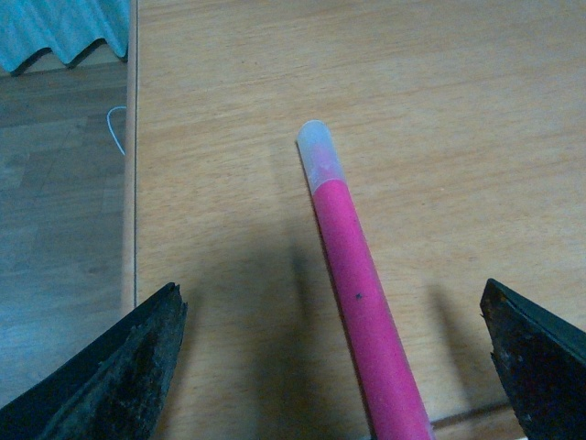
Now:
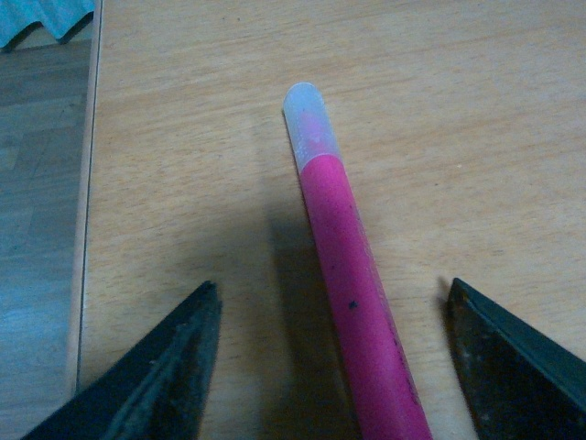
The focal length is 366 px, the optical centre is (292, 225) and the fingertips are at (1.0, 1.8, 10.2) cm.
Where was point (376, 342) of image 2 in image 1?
[378, 325]
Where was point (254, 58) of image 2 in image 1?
[270, 96]
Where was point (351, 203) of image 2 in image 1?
[355, 218]
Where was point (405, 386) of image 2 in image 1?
[399, 359]
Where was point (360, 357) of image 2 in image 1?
[366, 337]
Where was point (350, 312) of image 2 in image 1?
[355, 302]
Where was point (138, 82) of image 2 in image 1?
[172, 115]
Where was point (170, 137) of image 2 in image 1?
[202, 163]
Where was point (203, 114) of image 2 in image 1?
[229, 143]
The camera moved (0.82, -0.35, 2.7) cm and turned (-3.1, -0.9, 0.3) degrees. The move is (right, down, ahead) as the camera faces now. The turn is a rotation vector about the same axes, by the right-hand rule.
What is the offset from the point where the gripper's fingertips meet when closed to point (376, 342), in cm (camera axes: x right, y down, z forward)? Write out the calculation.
Same point in image 1: (378, 325)
Lens distortion: small
Corrected for the turn = (378, 325) rotated by (3.1, 0.9, -0.3) degrees = (383, 304)
Shift in y = 304 - 342 = -38 px
Pixels from centre = 304 - 225 = 79 px
Depth = (focal length * move down - pixels from centre * move ahead) / shift = (366 * (-0.35) - 79 * 2.7) / (-38) = (-128.1 - 213.3) / (-38) = -341.4 / (-38) = 9.0 cm
Right of the camera = (x - centre x) * depth / focal length = (376 - 292) * 9.0 / 366 = 2.1 cm
Down from the camera = (y - centre y) * depth / focal length = (342 - 225) * 9.0 / 366 = 2.9 cm
Offset = (right, down, depth) - fingertips = (2.1, 2.9, 9.0) - (1.0, 1.8, 10.2) = (1.1, 1.1, -1.2) cm
Between the fingers? yes
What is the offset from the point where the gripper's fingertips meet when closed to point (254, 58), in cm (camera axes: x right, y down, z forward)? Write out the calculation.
Same point in image 1: (270, 96)
Lens distortion: small
Corrected for the turn = (270, 96) rotated by (3.1, 0.9, -0.3) degrees = (275, 74)
Shift in x = 275 - 254 = 21 px
Pixels from centre = 275 - 292 = -17 px
Depth = (focal length * move right - pixels from centre * move ahead) / shift = (366 * 0.82 - (-17) * 2.7) / 21 = (300.12 - (-45.9)) / 21 = 346.02 / 21 = 16.5 cm
Right of the camera = (x - centre x) * depth / focal length = (254 - 292) * 16.5 / 366 = -1.7 cm
Down from the camera = (y - centre y) * depth / focal length = (58 - 225) * 16.5 / 366 = -7.5 cm
Offset = (right, down, depth) - fingertips = (-1.7, -7.5, 16.5) - (1.0, 1.8, 10.2) = (-2.7, -9.3, 6.3) cm
Between the fingers? no
